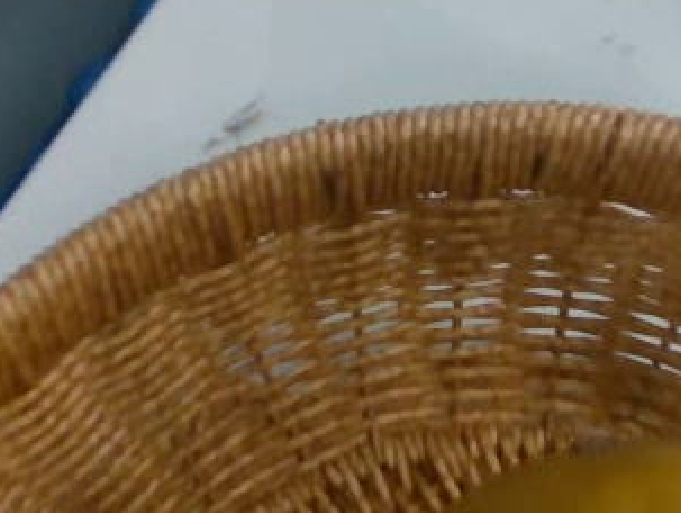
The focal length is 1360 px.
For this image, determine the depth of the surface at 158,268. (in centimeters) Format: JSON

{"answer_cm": 27.0}

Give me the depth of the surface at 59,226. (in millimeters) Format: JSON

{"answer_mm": 338}

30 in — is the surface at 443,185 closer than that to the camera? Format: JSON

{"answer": true}

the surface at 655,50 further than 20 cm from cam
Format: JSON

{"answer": true}

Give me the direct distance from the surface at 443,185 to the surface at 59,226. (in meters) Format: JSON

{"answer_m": 0.110}

